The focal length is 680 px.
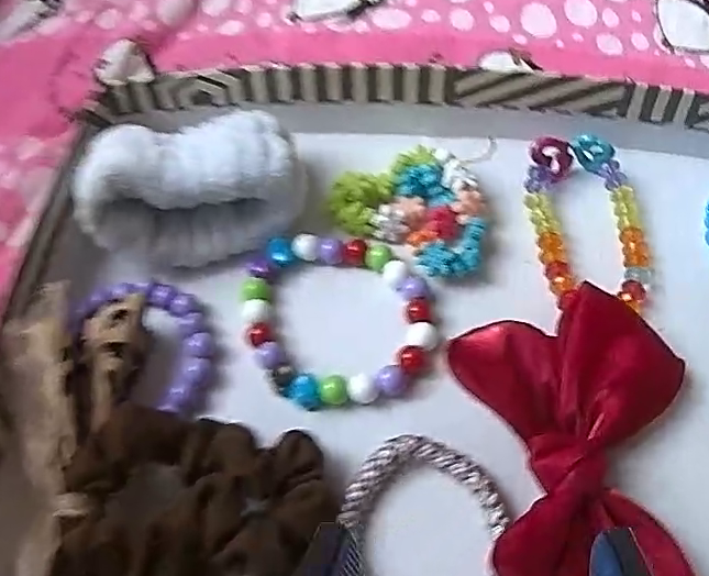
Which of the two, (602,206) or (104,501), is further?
(602,206)

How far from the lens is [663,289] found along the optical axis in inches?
9.16

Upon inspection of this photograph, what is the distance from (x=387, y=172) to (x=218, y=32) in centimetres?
14.4

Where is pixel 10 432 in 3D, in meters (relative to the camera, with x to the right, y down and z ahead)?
(-0.116, 0.043, 0.201)

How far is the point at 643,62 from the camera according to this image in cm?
30.8

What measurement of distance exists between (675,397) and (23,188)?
28.1cm

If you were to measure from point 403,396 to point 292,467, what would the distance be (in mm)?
47

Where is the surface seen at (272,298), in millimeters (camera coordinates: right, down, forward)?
(-29, 3, 240)

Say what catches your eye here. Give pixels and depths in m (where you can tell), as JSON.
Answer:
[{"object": "multicolour bead bracelet", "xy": [338, 322]}, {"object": "silver hair tie", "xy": [425, 542]}, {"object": "red bow", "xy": [574, 438], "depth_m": 0.183}, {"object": "leopard scrunchie", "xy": [173, 514], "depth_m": 0.176}, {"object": "grey scrunchie", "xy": [189, 190], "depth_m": 0.226}, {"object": "purple bracelet", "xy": [189, 339]}]

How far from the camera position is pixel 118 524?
0.17 meters

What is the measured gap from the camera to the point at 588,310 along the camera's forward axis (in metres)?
0.20

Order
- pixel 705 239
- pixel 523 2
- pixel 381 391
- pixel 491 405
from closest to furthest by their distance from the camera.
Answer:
pixel 491 405, pixel 381 391, pixel 705 239, pixel 523 2

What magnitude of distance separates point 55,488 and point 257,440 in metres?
0.06

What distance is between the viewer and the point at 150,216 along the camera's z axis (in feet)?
0.77

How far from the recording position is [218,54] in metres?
0.33

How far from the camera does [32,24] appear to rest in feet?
1.12

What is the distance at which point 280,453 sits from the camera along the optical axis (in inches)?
7.55

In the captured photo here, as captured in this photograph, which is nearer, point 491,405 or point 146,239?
point 491,405
